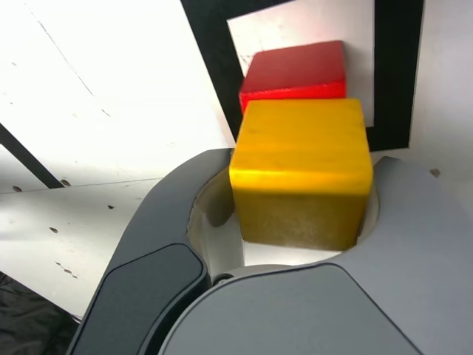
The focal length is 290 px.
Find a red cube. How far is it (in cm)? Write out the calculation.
Pixel: (303, 72)
Edges: (243, 82), (343, 68)
Span in the image = sqrt((343 - 243)^2 + (82 - 68)^2) = 101 px
True span: about 3.9 cm
Distance from the camera = focal length * true span / span in the image = 290 * 3.9 / 101 = 11.2 cm
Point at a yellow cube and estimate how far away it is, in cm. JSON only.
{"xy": [301, 169], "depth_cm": 8.1}
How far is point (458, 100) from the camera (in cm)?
13.6
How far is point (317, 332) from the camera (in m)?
0.051
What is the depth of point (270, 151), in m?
0.088
